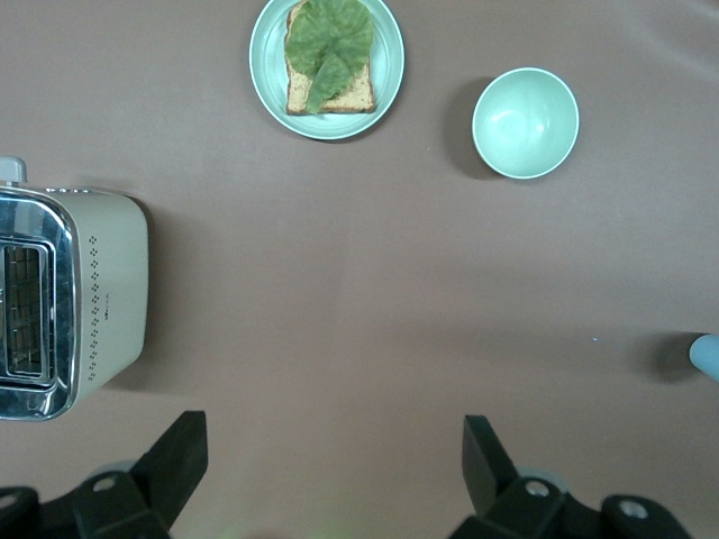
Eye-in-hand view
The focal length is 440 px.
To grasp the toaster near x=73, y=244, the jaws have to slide left.
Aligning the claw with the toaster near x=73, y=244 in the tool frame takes 286 mm to the left and 68 mm up.
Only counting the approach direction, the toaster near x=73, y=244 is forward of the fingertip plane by 283 mm.
